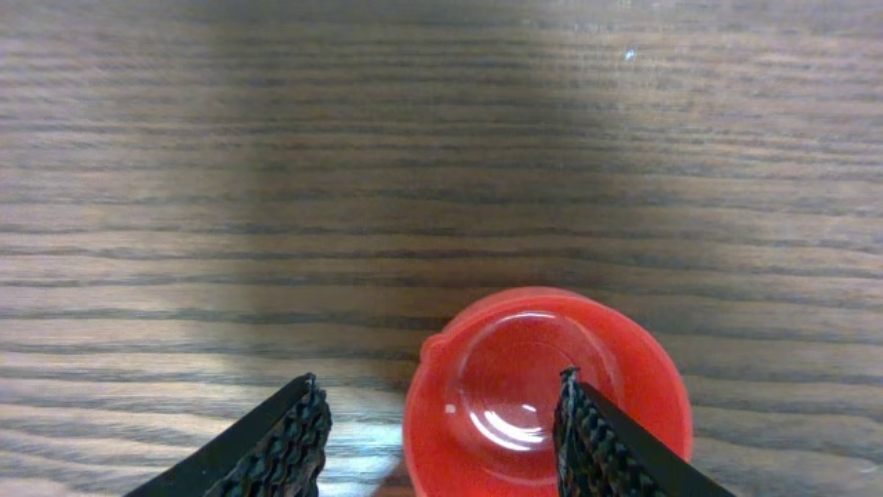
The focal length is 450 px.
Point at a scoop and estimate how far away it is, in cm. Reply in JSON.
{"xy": [531, 332], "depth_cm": 12.4}
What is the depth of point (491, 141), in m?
0.135
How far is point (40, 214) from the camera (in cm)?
13.2
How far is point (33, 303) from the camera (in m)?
0.131
